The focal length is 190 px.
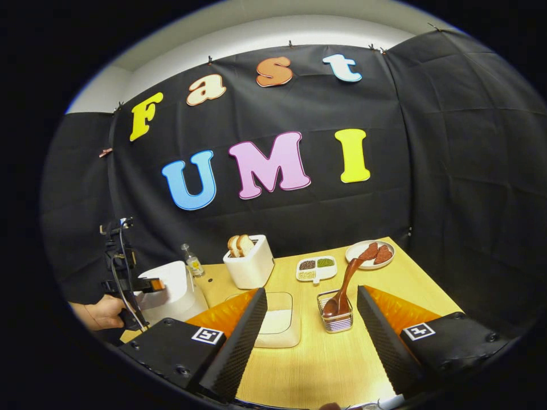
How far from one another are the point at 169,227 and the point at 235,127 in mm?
711

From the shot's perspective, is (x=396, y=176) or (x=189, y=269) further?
(x=189, y=269)

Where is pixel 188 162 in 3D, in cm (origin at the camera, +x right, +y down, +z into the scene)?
(-46.5, -25.8, 88.2)

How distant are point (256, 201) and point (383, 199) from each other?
656mm

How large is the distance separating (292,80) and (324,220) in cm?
85.8

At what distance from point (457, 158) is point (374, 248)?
0.608m

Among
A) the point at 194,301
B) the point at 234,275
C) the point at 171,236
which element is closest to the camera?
the point at 194,301

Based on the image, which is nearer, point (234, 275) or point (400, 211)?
point (234, 275)

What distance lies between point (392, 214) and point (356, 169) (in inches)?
13.62

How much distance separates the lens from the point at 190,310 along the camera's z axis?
1.278 ft

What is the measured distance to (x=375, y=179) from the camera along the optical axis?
0.800 meters

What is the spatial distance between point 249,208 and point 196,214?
308 millimetres

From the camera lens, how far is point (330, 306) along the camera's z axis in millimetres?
358

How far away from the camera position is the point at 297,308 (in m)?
0.478

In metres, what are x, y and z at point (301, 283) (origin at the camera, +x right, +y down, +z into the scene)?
(0.091, 0.327, 0.609)

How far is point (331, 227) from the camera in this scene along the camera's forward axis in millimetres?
884

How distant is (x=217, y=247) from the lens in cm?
98.0

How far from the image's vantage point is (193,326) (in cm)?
7.3

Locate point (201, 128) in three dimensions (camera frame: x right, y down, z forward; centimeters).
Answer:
(-40.0, -45.3, 83.8)

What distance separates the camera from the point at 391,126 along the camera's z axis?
0.720m

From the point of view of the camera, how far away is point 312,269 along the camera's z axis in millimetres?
668

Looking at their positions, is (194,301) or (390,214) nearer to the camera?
(194,301)

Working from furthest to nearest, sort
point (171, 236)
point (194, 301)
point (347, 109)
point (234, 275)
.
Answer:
point (171, 236) → point (347, 109) → point (234, 275) → point (194, 301)
